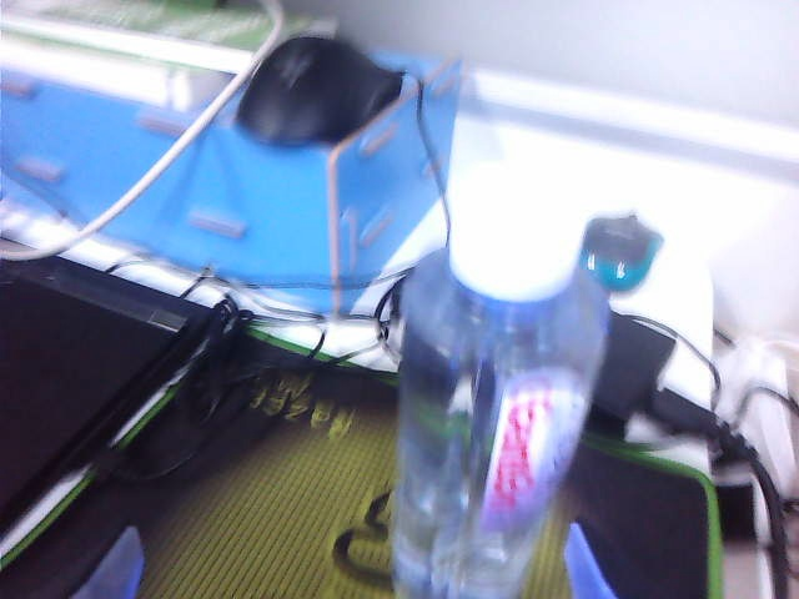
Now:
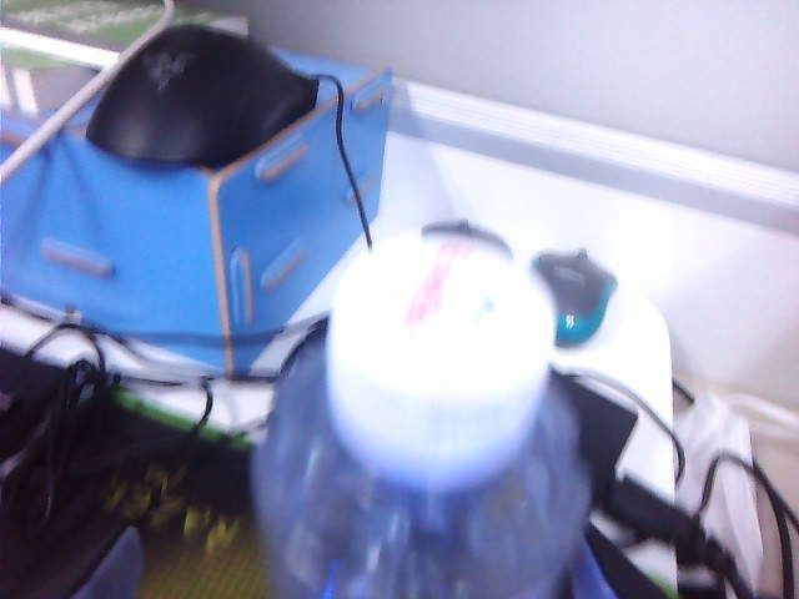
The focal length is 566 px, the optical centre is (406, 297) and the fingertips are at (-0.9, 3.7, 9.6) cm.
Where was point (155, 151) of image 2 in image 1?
[285, 134]
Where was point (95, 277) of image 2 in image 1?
[230, 238]
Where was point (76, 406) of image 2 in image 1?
[224, 333]
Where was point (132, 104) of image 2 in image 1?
[269, 98]
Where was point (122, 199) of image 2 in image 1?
[256, 173]
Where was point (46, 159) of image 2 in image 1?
[199, 144]
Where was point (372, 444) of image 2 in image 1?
[479, 284]
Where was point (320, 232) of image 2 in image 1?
[403, 199]
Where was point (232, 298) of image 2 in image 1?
[340, 250]
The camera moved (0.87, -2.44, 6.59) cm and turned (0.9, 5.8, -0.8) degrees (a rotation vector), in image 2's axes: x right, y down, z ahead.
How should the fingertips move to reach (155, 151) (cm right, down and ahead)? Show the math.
Match in image 1: (285, 134)
Lens distortion: small
Without the rotation = (285, 134) rotated by (-0.9, -5.8, 0.8) degrees = (227, 137)
Shift in x = 227 − 155 = 72 px
Pixels from centre = 227 − 406 = -179 px
Depth = (focal length × move right − pixels from centre × move ahead) ÷ shift = (566 × 0.87 − (-179) × 6.59) ÷ 72 = (492.42 − (-1179.61)) ÷ 72 = 1672.03 ÷ 72 = 23.2 cm
Right of the camera = (x − centre x) × depth ÷ focal length = (155 − 406) × 23.2 ÷ 566 = -10.3 cm
Down from the camera = (y − centre y) × depth ÷ focal length = (151 − 297) × 23.2 ÷ 566 = -6.0 cm
Offset = (right, down, depth) − fingertips = (-10.3, -6.0, 23.2) − (-0.9, 3.7, 9.6) = (-9.4, -9.7, 13.6) cm
Would the fingertips close on that exact spot? no
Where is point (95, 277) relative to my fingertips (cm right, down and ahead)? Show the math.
Match in image 1: (230, 238)
Lens distortion: small
Without the rotation = (230, 238) rotated by (-0.9, -5.8, 0.8) degrees = (166, 242)
Shift in x = 166 − 95 = 71 px
Pixels from centre = 166 − 406 = -240 px
Depth = (focal length × move right − pixels from centre × move ahead) ÷ shift = (566 × 0.87 − (-240) × 6.59) ÷ 71 = (492.42 − (-1581.6)) ÷ 71 = 2074.02 ÷ 71 = 29.2 cm
Right of the camera = (x − centre x) × depth ÷ focal length = (95 − 406) × 29.2 ÷ 566 = -16.0 cm
Down from the camera = (y − centre y) × depth ÷ focal length = (277 − 297) × 29.2 ÷ 566 = -1.0 cm
Offset = (right, down, depth) − fingertips = (-16.0, -1.0, 29.2) − (-0.9, 3.7, 9.6) = (-15.1, -4.7, 19.6) cm
Would the fingertips close on that exact spot? no
